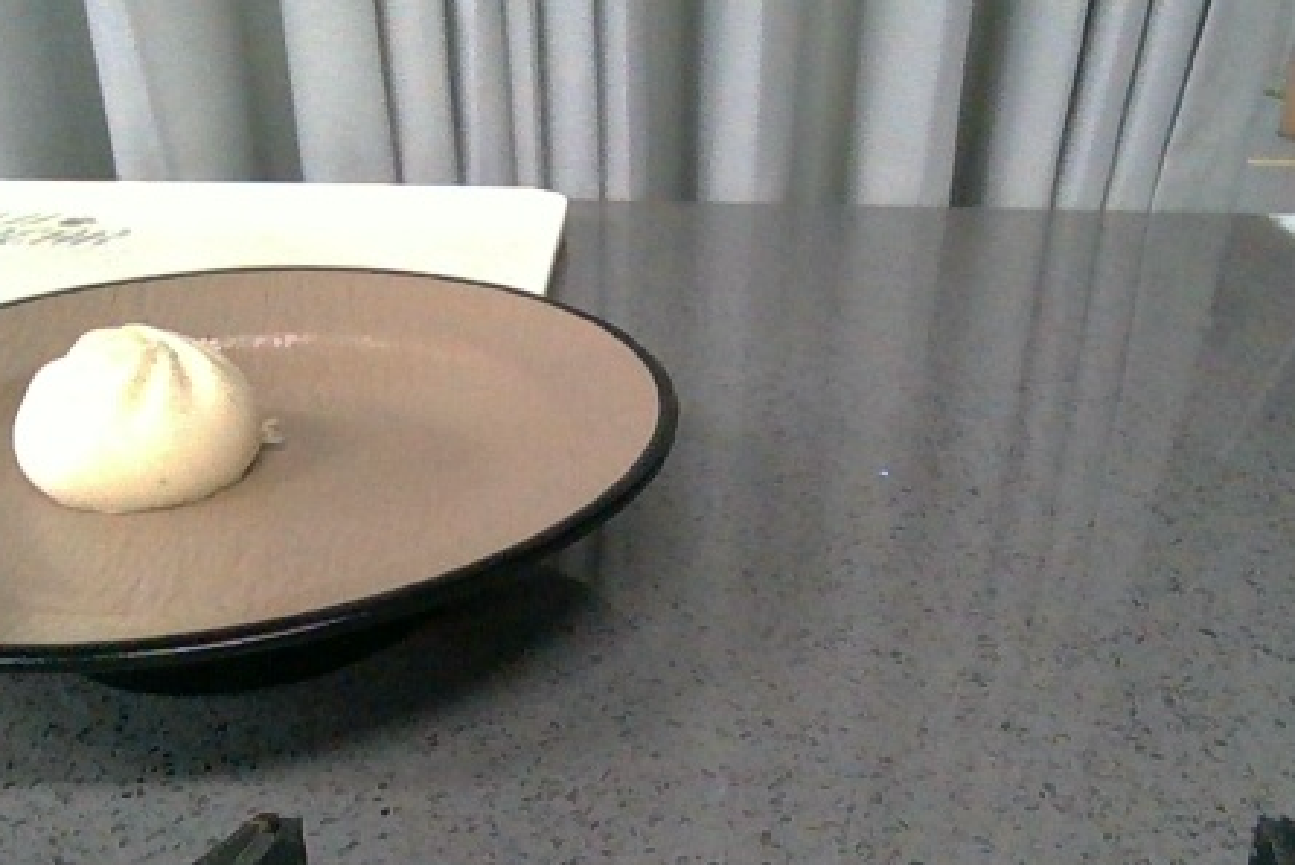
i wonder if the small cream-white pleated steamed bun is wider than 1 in yes
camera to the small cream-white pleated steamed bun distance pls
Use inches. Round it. 11
